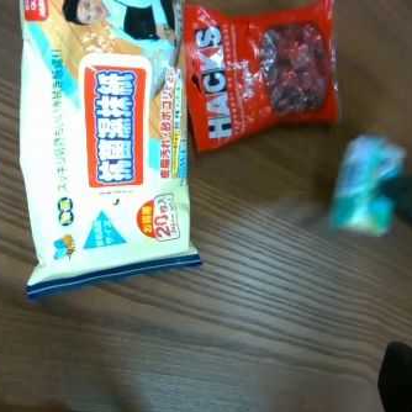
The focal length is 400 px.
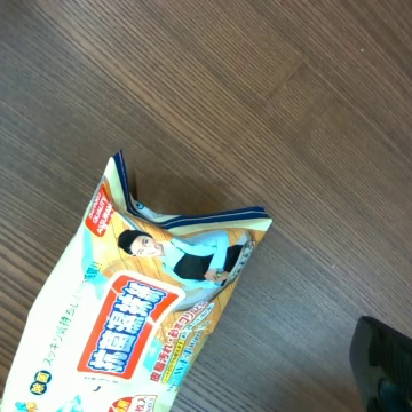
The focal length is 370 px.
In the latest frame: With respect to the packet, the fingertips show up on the right side of the frame.
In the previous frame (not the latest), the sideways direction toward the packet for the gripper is left.
